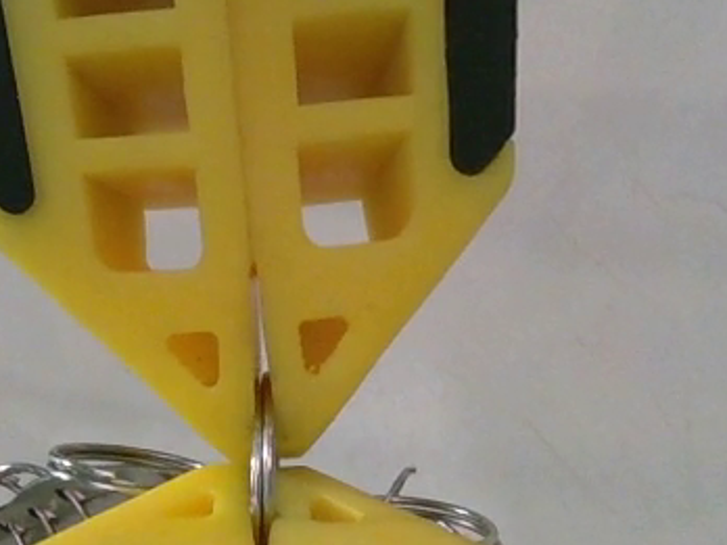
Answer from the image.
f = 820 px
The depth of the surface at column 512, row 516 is 11.2 in.
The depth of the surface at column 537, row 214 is 14.6 in.
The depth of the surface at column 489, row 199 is 3.2 in.
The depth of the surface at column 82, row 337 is 12.1 in.
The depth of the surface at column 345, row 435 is 11.7 in.
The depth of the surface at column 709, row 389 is 12.7 in.
